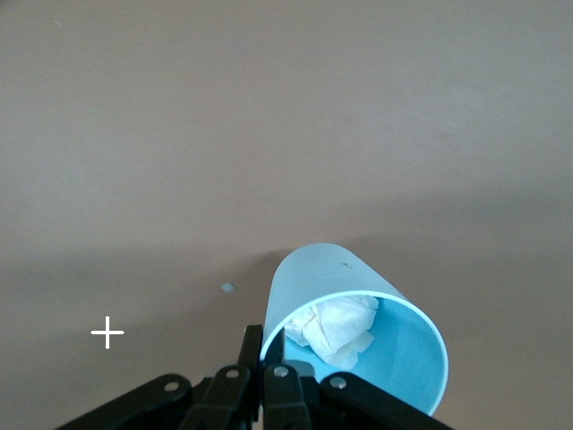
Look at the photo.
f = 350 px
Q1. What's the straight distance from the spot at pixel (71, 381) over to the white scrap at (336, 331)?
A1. ~20.8 cm

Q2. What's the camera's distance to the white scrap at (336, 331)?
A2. ~19.7 cm

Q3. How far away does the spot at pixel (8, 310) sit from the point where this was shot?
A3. ~25.2 cm

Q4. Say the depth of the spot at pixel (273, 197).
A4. ~25.3 cm

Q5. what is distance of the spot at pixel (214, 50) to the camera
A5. ~24.3 cm

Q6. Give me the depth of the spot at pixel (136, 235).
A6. ~25.1 cm

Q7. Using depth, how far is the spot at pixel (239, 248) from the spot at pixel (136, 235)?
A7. ~7.5 cm

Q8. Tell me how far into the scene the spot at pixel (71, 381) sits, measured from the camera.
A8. ~25.8 cm

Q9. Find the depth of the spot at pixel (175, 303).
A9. ~25.6 cm

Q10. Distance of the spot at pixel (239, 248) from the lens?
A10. ~25.5 cm

